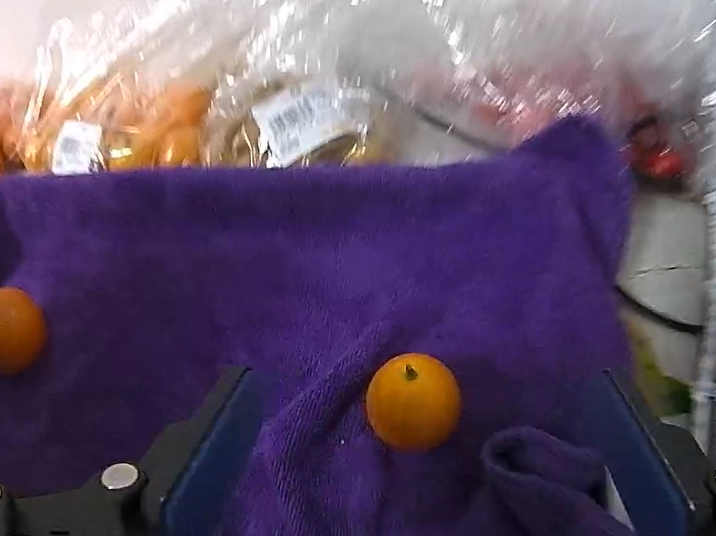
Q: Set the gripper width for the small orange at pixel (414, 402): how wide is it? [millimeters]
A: 30 millimeters.
